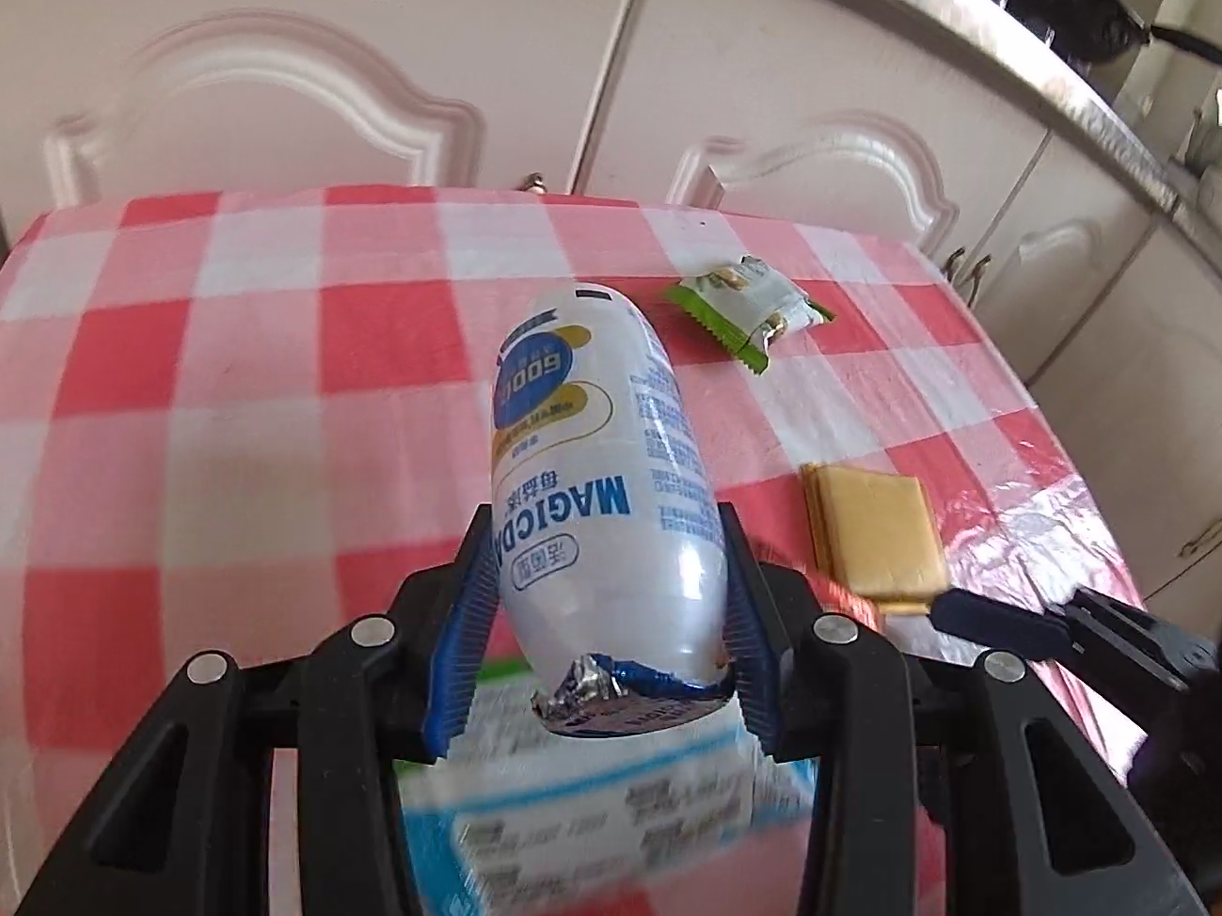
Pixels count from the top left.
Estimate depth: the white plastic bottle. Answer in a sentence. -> I'd say 88 mm.
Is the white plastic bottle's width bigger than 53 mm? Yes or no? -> No
